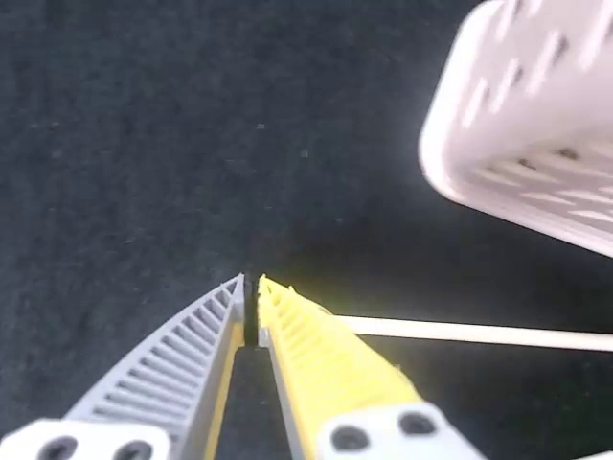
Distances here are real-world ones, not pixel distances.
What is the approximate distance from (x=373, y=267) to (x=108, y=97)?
0.11 metres

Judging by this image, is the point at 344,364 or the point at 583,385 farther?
the point at 583,385

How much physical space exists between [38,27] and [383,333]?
16.0 centimetres

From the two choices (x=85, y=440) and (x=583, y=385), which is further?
(x=583, y=385)

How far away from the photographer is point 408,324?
154 mm

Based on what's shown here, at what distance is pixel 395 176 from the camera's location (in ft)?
0.51

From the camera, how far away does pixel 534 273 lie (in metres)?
0.16

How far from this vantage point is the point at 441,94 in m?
0.15

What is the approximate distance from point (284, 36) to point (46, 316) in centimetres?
12.7

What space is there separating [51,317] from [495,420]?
0.523 ft

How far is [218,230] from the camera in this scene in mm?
153

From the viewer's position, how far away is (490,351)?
0.510ft

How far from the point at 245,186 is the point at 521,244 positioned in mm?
100

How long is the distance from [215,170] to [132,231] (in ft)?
0.12

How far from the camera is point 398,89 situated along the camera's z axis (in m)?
0.15

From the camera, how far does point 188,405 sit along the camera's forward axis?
0.08m

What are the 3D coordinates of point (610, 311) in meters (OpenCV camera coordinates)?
(0.114, 0.032, 0.158)

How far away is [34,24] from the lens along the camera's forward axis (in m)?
0.15

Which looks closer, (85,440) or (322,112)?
(85,440)

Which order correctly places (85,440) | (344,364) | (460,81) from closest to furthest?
(85,440) → (344,364) → (460,81)

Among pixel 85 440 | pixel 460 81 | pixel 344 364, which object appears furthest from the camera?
pixel 460 81

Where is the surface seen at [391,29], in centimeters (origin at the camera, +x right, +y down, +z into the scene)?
(3.4, -6.9, 15.4)

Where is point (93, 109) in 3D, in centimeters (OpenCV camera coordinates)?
(-6.9, -3.9, 15.1)
